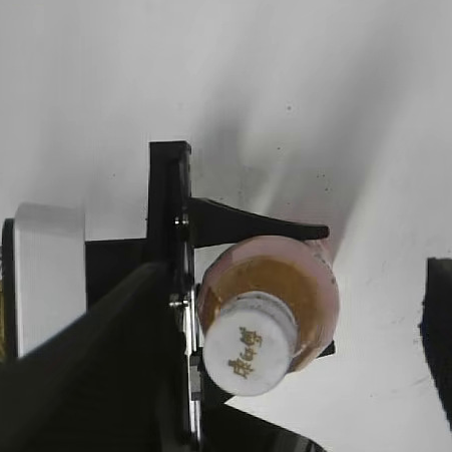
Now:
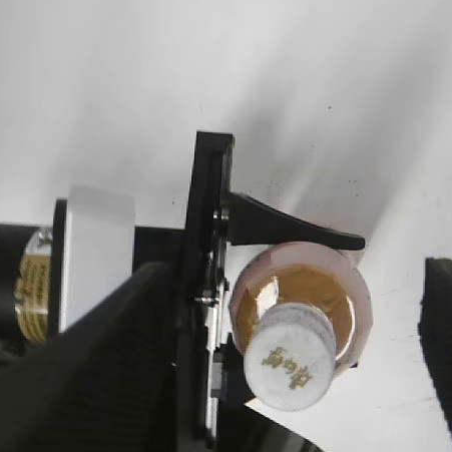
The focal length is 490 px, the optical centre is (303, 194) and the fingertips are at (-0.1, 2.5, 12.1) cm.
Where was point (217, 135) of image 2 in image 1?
[171, 144]
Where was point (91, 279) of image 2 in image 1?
[45, 296]
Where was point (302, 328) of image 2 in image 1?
[257, 313]
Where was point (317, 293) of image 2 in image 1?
[276, 282]
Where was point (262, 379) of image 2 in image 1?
[219, 366]
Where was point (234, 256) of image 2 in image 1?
[201, 258]
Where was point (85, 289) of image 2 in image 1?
[40, 309]
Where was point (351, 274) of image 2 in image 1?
[313, 260]
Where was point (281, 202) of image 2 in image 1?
[252, 206]
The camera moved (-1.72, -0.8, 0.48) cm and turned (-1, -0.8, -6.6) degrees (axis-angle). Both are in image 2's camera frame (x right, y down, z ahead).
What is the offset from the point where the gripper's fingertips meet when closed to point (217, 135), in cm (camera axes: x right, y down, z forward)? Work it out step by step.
Match in image 1: (171, 144)
Lens distortion: small
Without the rotation = (171, 144) rotated by (1, 0.8, 6.6) degrees = (185, 121)
Parallax in x = 185 - 217 = -32 px
Pixels from centre = 185 - 303 = -118 px
Depth = (focal length × move right - pixels from centre × move ahead) / parallax = (490 × (-1.72) - (-118) × 0.48) / (-32) = (-842.8 - (-56.64)) / (-32) = -786.16 / (-32) = 24.6 cm
Right of the camera = (x - centre x) × depth / focal length = (217 - 303) × 24.6 / 490 = -4.3 cm
Down from the camera = (y - centre y) × depth / focal length = (135 - 194) × 24.6 / 490 = -3.0 cm
From the fingertips = (right, down, depth) - fingertips = (-4.3, -3.0, 24.6) - (-0.1, 2.5, 12.1) = (-4.2, -5.5, 12.5) cm
Is that point where the fingertips would close? no
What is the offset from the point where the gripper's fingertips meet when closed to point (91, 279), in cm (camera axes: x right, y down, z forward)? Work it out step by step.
Match in image 1: (45, 296)
Lens distortion: small
Without the rotation = (45, 296) rotated by (1, 0.8, 6.6) degrees = (45, 257)
Parallax in x = 45 - 91 = -46 px
Pixels from centre = 45 - 303 = -258 px
Depth = (focal length × move right - pixels from centre × move ahead) / parallax = (490 × (-1.72) - (-258) × 0.48) / (-46) = (-842.8 - (-123.84)) / (-46) = -718.96 / (-46) = 15.6 cm
Right of the camera = (x - centre x) × depth / focal length = (91 - 303) × 15.6 / 490 = -6.7 cm
Down from the camera = (y - centre y) × depth / focal length = (279 - 194) × 15.6 / 490 = 2.7 cm
From the fingertips = (right, down, depth) - fingertips = (-6.7, 2.7, 15.6) - (-0.1, 2.5, 12.1) = (-6.6, 0.2, 3.5) cm
Is that point where the fingertips would close? no
